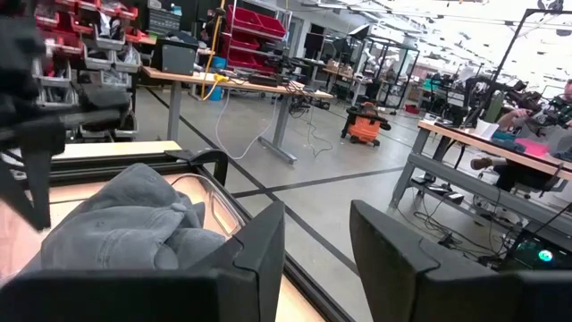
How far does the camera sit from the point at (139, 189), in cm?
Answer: about 32.6 cm
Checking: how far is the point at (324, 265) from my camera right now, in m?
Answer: about 1.767 m
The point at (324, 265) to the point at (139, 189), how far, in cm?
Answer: about 161.1 cm
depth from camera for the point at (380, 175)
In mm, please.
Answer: about 3357 mm
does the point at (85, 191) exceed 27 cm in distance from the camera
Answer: yep
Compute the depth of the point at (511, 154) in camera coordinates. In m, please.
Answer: about 1.942 m
